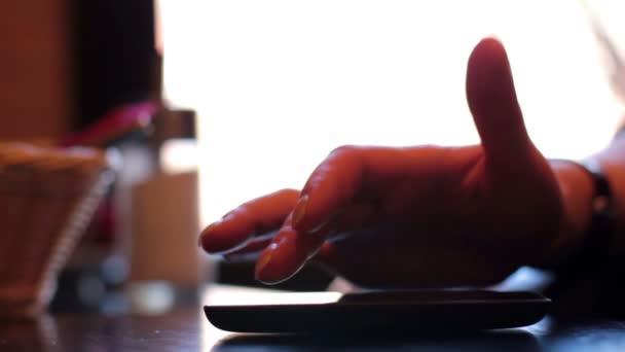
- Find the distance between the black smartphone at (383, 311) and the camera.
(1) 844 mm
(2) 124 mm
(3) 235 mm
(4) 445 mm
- (4) 445 mm
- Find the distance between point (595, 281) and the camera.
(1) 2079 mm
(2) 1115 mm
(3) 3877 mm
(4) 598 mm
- (4) 598 mm
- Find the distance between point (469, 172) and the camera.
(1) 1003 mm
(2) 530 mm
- (2) 530 mm
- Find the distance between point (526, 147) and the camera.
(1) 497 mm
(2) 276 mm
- (1) 497 mm
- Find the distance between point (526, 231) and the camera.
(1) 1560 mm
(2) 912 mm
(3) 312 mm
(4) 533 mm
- (4) 533 mm
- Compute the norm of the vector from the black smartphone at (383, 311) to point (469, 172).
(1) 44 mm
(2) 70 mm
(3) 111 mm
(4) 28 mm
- (3) 111 mm
